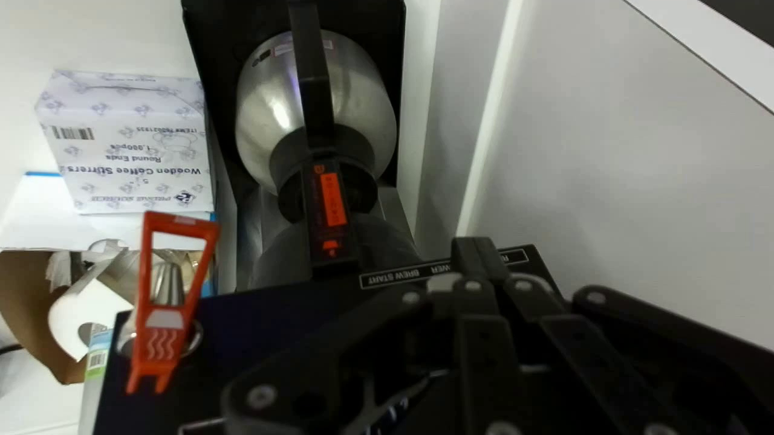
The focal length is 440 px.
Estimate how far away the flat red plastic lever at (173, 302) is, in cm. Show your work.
Actual size ≈ 6.6 cm
Endpoints: (164, 391), (182, 216)
Size in pixels = √((182 - 164)² + (391 - 216)²) = 176 px
Depth = focal length × actual size / size in pixels = 440 × 6.6 / 176 = 16.5 cm
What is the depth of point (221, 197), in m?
0.59
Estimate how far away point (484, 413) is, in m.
0.07
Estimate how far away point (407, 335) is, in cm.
11.7
